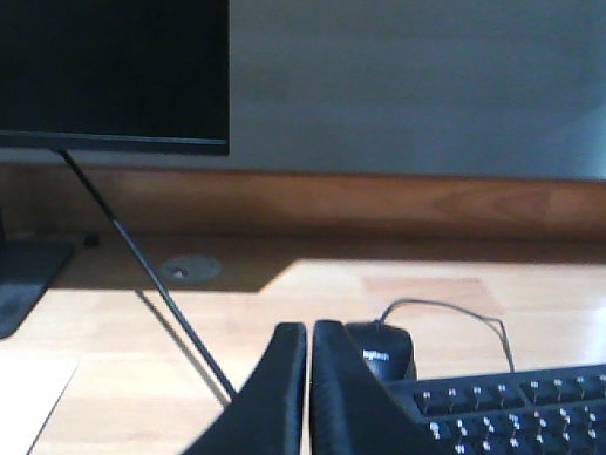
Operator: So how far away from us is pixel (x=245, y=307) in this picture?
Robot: 566 mm
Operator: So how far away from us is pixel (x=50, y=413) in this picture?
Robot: 420 mm
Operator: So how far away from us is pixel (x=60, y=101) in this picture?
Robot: 471 mm
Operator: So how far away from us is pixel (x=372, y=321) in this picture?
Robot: 510 mm
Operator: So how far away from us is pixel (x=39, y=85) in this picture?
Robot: 466 mm
